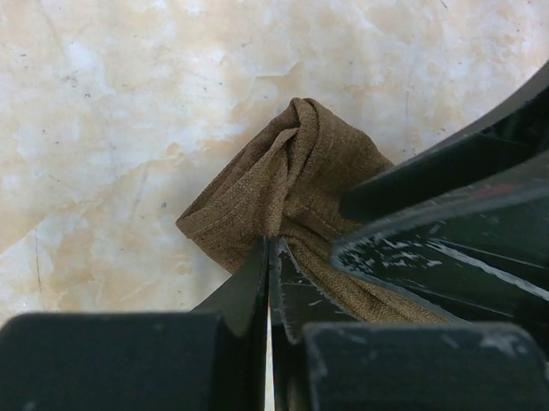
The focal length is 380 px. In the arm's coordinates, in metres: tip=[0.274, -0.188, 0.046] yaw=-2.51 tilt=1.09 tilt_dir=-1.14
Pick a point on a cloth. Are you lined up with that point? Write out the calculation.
Cloth: at (270, 197)
Going straight down, the gripper lands at: (245, 251)
Offset right in the image ~ 0.003 m
Offset up in the image ~ 0.021 m
Image right, in the arm's axes = (cos(yaw), sin(yaw)) = (cos(-2.51), sin(-2.51)) = (-0.807, -0.590)
Image up, in the arm's axes = (-sin(yaw), cos(yaw)) = (0.590, -0.807)
Move = offset right * image right + offset up * image up = 0.003 * (-0.807, -0.590) + 0.021 * (0.590, -0.807) = (0.010, -0.019) m
Target = tip + move = (0.274, -0.188) + (0.010, -0.019) = (0.284, -0.207) m
Distance to move = sqrt(0.010**2 + (-0.019)**2) = 0.021 m
Lined up (within 0.02 m)? 0.021 >= 0.02, so no
